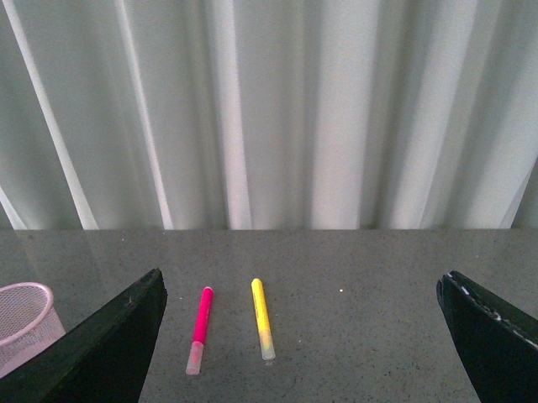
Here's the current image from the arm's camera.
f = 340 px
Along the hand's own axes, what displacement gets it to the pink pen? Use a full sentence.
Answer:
Seen from the gripper's frame, the fingertips reach the pink pen by moving 0.097 m left, 0.286 m down and 0.228 m forward.
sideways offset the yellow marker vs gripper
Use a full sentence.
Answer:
For the fingers to line up with the yellow marker, the hand should shift 0.018 m left.
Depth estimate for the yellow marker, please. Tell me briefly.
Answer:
The depth of the yellow marker is 0.447 m.
